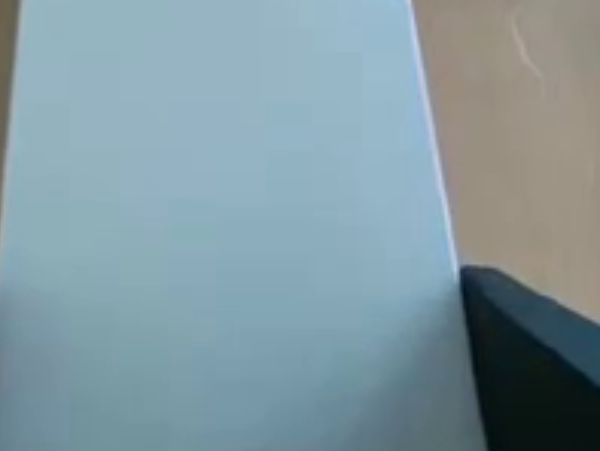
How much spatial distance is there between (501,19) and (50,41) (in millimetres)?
115

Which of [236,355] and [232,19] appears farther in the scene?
[232,19]

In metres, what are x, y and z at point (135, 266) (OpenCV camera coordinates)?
(-0.018, 0.004, 0.103)

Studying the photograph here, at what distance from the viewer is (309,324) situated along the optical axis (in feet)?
0.336

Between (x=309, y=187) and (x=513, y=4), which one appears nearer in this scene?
(x=309, y=187)

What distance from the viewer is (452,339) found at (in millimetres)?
102

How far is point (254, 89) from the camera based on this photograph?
0.116m

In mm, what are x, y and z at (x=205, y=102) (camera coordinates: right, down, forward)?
(-11, -15, 115)

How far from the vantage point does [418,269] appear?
0.106 metres

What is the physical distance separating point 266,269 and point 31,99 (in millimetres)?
34

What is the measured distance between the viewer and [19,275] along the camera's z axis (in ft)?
0.326

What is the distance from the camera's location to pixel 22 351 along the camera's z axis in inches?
3.75

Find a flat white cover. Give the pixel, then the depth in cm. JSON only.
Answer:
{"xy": [214, 193], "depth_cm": 10.9}

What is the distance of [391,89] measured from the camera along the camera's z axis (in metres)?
0.117

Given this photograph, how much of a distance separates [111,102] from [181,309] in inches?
1.07

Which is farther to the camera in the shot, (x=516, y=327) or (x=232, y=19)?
(x=232, y=19)

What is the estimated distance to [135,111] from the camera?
113 mm

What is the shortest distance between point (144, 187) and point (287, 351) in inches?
0.97
